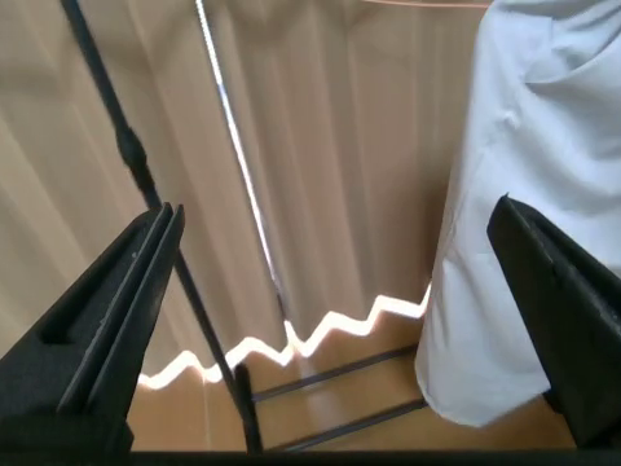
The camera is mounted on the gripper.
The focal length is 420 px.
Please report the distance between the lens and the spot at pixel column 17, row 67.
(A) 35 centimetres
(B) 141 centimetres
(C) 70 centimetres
C
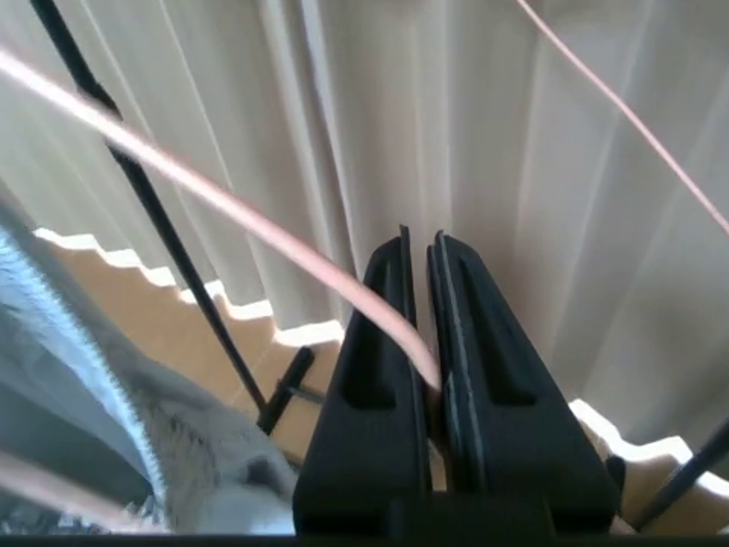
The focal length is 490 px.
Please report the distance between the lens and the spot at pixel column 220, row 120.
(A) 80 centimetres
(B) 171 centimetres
A
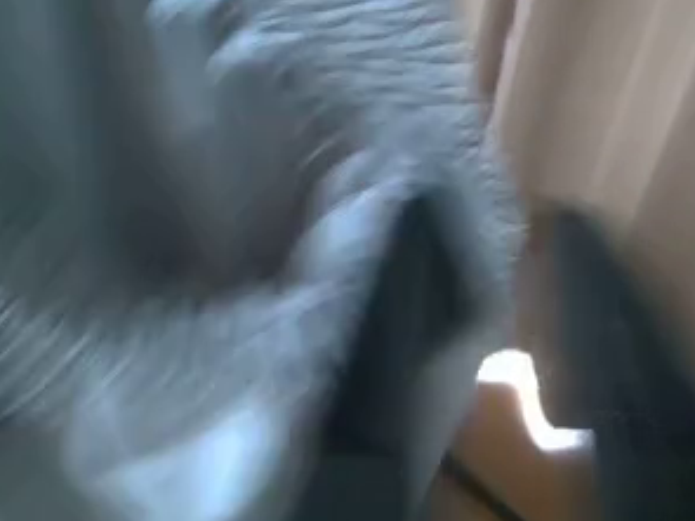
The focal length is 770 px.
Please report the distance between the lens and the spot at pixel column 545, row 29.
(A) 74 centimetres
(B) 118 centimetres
A
